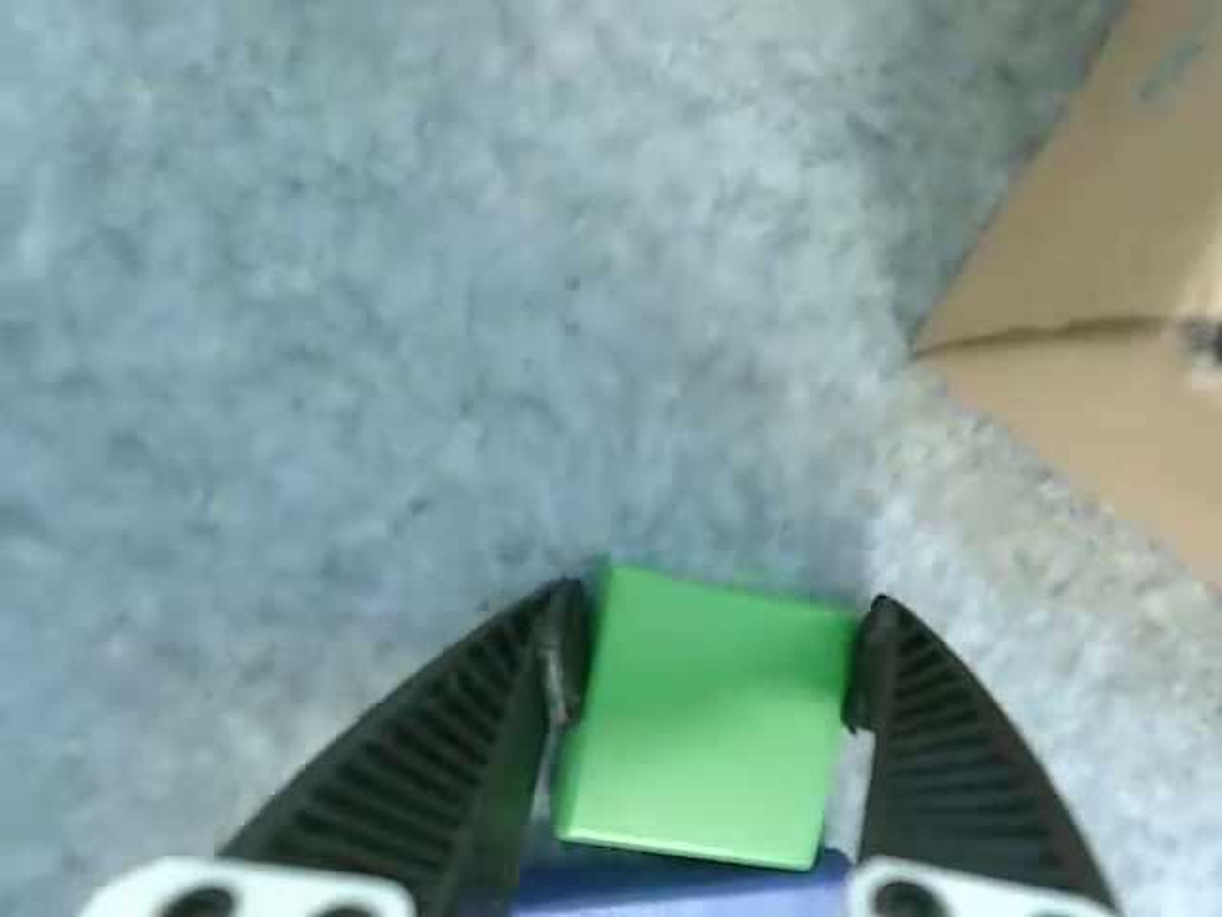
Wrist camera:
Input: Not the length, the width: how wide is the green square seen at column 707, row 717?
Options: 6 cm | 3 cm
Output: 3 cm
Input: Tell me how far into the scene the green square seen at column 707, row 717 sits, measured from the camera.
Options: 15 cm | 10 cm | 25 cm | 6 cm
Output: 10 cm
